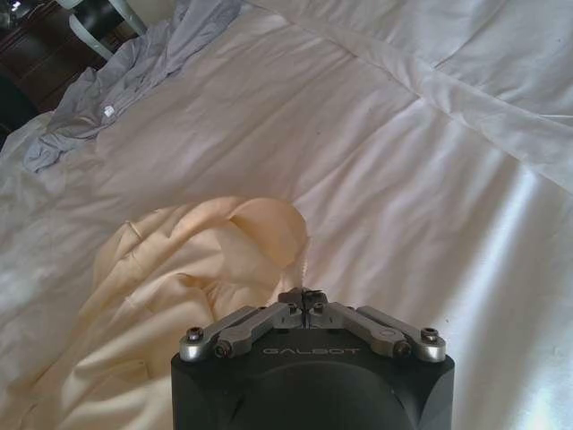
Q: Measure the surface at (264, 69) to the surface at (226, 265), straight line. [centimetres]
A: 41.8
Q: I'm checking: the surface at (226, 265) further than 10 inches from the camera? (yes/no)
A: Yes
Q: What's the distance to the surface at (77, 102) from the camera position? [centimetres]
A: 126.9
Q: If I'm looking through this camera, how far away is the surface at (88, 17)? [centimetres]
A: 157.4
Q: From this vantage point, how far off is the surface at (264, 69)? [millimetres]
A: 640
